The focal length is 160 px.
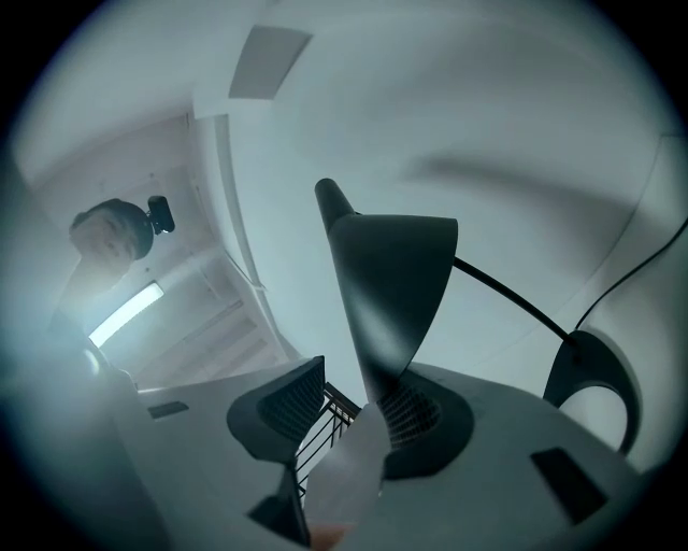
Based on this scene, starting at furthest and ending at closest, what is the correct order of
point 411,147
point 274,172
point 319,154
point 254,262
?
point 254,262, point 274,172, point 319,154, point 411,147

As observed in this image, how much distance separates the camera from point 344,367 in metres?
0.99

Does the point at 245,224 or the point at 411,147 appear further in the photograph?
the point at 245,224

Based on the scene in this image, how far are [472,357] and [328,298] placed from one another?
53.3cm

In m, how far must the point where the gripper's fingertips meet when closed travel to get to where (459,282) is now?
0.29

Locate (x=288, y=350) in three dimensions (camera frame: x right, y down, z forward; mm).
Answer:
(-1023, 1156, 2432)

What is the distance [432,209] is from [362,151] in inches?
6.97

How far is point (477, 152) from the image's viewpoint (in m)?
0.16

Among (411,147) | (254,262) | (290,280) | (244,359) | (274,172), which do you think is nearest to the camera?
(411,147)

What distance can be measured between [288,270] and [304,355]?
1.32m

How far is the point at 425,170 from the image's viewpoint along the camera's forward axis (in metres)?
0.23

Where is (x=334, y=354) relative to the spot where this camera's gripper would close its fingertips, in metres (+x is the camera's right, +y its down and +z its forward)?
(-0.099, 0.429, 0.877)

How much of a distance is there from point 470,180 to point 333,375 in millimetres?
1520

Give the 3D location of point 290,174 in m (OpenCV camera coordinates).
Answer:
(-0.182, -0.315, 0.423)

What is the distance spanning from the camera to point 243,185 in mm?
647

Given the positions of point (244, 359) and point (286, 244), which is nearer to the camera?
point (286, 244)

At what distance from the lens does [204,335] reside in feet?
7.25

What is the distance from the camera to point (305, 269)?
65.3cm

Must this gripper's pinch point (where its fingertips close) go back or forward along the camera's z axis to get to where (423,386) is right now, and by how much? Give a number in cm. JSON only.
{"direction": "back", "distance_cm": 4.0}

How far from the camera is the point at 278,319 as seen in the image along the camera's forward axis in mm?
1542

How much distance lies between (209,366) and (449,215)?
440.2cm

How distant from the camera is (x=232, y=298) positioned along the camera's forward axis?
241.2cm

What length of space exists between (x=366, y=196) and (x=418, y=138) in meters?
0.15

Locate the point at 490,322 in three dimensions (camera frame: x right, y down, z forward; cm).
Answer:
(29.8, 9.1, 27.8)

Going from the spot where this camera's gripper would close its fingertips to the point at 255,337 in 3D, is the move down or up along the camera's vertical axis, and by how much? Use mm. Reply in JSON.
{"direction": "down", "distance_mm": 1320}

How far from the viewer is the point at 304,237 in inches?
21.32

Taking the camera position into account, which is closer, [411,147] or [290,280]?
[411,147]
